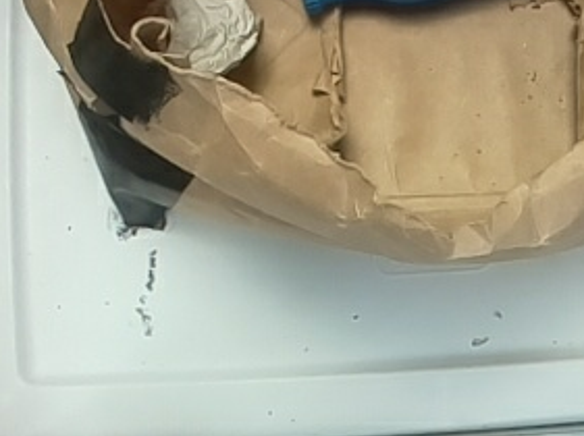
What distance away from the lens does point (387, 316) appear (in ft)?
0.92

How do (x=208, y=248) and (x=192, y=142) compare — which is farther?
(x=208, y=248)

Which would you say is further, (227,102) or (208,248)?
(208,248)

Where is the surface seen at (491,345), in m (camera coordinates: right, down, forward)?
(0.081, 0.052, 0.274)

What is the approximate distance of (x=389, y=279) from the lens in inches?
11.11

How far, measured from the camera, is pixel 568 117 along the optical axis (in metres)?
0.28

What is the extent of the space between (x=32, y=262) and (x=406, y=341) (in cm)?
16.3

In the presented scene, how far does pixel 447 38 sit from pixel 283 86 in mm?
74

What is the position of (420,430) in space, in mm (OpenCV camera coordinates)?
(52, 87, 273)

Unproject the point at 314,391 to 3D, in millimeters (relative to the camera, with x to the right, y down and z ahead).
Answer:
(9, 71, 279)

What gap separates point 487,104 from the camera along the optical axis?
288 mm

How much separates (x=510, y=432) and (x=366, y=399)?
0.199ft

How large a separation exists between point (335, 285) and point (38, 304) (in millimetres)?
127

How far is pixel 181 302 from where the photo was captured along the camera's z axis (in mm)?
290

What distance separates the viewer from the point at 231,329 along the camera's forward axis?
28.6 cm

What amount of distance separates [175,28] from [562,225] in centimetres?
16.8

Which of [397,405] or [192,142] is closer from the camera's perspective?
[192,142]

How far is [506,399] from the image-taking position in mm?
270

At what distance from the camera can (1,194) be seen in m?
0.30

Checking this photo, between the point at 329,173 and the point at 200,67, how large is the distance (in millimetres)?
115

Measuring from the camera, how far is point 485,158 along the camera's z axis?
0.28m
